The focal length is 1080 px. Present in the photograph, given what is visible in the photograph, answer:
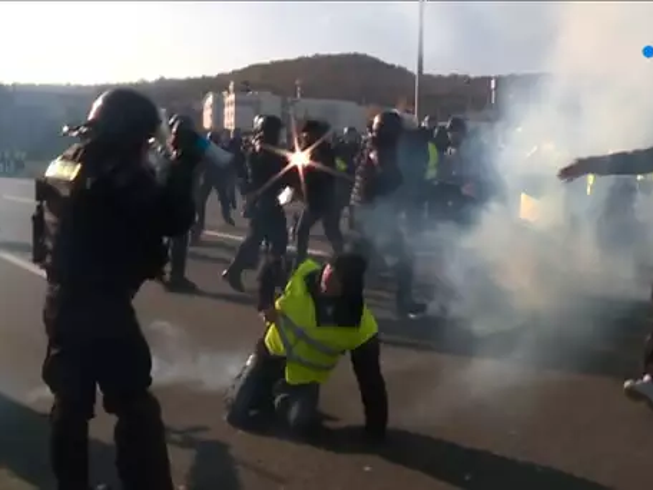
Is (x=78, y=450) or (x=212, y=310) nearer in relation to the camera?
(x=78, y=450)

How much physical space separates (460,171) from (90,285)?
8.89 meters

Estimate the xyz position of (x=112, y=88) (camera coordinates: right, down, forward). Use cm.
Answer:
(-77, -56, 387)

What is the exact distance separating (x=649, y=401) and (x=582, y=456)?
96 centimetres

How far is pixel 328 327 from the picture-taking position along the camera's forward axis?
204 inches

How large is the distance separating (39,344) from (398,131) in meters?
3.09

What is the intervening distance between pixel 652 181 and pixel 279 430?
9.74 m

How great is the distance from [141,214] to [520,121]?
32.8ft

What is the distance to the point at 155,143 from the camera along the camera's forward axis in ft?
13.1

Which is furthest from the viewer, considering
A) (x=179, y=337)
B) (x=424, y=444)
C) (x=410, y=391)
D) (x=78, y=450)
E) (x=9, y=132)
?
(x=9, y=132)

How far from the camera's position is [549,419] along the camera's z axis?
5.59 m

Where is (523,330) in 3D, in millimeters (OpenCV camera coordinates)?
(1465, 634, 8081)

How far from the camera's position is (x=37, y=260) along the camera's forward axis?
3928 millimetres

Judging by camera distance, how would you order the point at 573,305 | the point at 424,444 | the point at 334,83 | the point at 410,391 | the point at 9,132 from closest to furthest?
the point at 424,444
the point at 410,391
the point at 573,305
the point at 334,83
the point at 9,132

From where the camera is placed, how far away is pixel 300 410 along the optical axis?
519 cm

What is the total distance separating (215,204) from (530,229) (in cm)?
1109

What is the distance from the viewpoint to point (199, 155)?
4359 mm

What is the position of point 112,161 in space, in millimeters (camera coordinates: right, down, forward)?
(-723, -283, 3631)

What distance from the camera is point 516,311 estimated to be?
29.2 feet

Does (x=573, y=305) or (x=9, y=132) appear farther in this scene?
(x=9, y=132)

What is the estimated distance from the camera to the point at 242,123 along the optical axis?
50.9ft

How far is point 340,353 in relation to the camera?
17.3 ft

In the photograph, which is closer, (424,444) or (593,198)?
(424,444)
